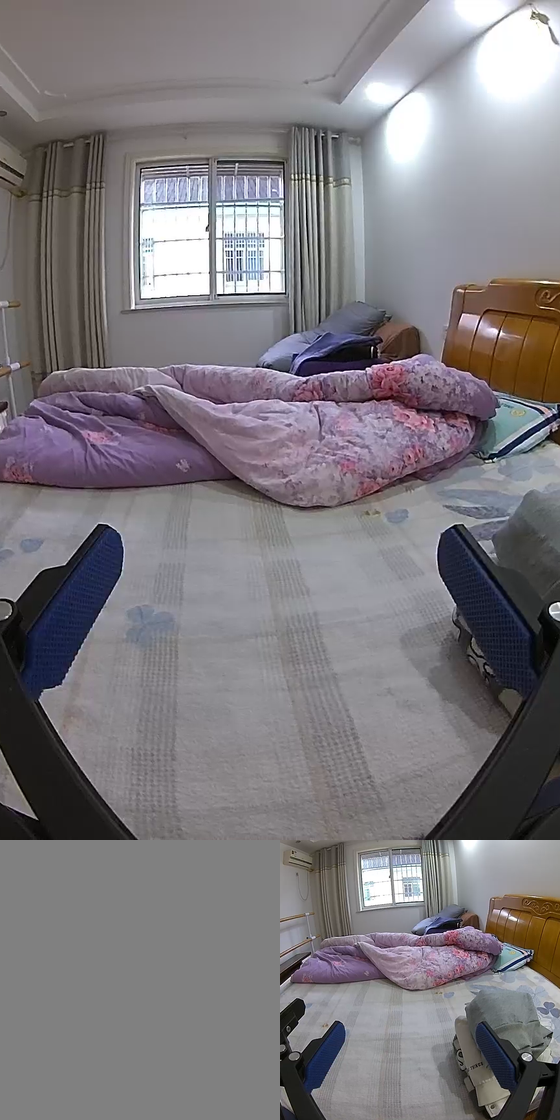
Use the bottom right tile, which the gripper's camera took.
The white garment at (478, 1072) — depth? Roughly is fine.
~0.4 metres.

For the crumpled purple floral quilt at (409, 955) and the spot at (307, 880), which is farther from the camera?
The spot at (307, 880).

Taking depth into account, what's the distance between the white garment at (478, 1072) and the crumpled purple floral quilt at (409, 955)? Roughly is fine.
~0.9 metres.

Measure the spot at (503, 974) to the grey garment at (507, 1014), straight line. Roughly is fine.
~0.8 metres.

Say which is more distant from the camera: the grey garment at (507, 1014) or the pillow at (513, 958).
The pillow.

How far from the camera would you say the spot at (361, 929) is? Roughly is fine.
~3.3 metres.

